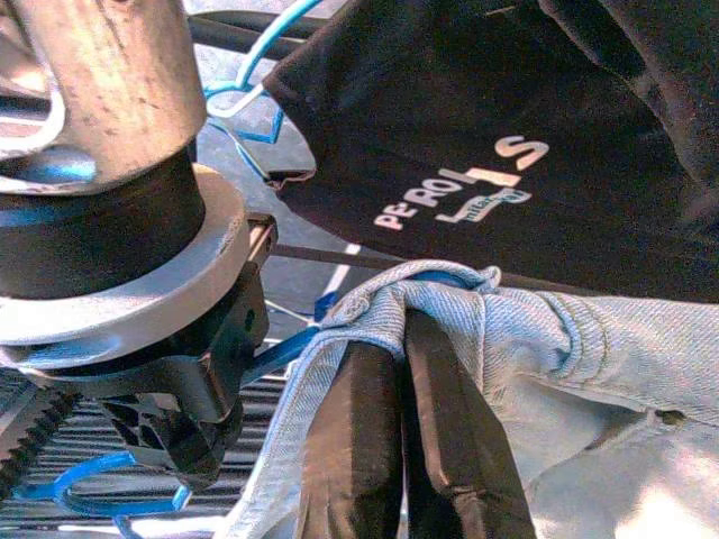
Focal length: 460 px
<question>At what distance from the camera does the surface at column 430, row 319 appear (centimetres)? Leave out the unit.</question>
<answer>8.9</answer>
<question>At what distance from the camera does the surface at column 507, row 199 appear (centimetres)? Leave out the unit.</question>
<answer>42.2</answer>
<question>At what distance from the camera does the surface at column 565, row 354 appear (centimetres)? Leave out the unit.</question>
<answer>10.3</answer>
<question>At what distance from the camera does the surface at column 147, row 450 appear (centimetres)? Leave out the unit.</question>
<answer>15.3</answer>
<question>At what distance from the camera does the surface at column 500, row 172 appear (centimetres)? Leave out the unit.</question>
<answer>37.8</answer>
